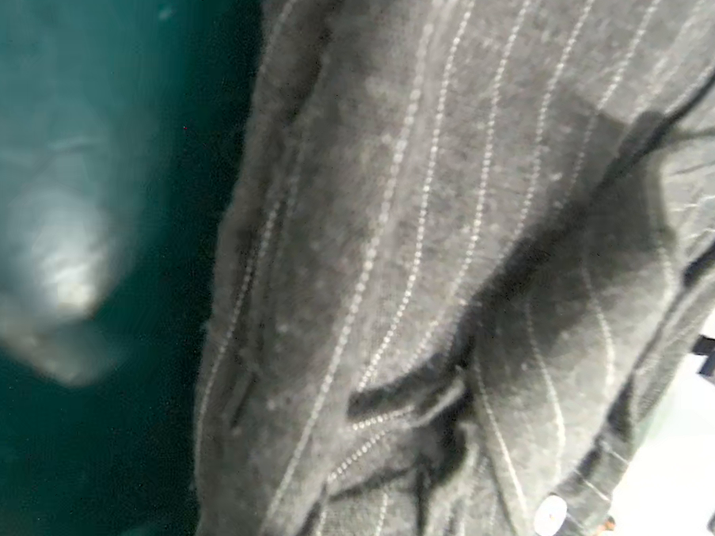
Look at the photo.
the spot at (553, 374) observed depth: 10.5cm.
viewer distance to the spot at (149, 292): 6.8cm.
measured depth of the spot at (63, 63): 4.9cm.
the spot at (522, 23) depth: 7.9cm.
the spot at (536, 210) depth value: 10.1cm.
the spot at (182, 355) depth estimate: 7.8cm.
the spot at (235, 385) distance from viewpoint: 7.0cm.
